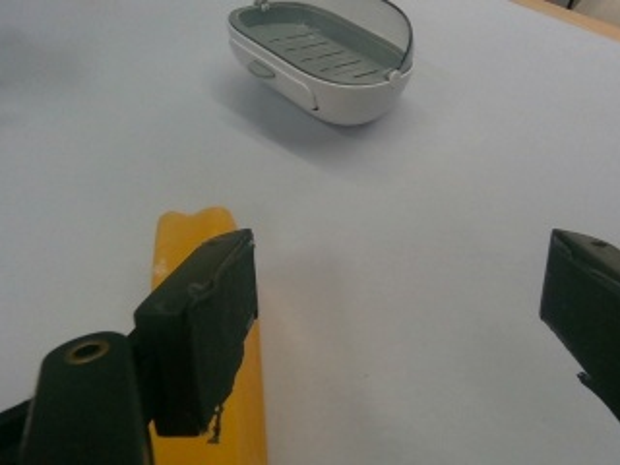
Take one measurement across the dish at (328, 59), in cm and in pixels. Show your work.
Physical size ≈ 10.8 cm
Opposite edges: (241, 62), (411, 62)
Apparent size = 411 - 241 = 170 px
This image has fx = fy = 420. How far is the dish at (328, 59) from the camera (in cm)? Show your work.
Depth = focal length × physical size / apparent size = 420 × 10.8 / 170 = 26.7 cm
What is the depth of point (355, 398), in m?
0.196
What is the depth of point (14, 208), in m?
0.255
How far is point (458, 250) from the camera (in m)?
0.240
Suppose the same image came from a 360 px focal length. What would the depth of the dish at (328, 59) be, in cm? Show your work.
Depth = focal length × physical size / apparent size = 360 × 10.8 / 170 = 22.9 cm
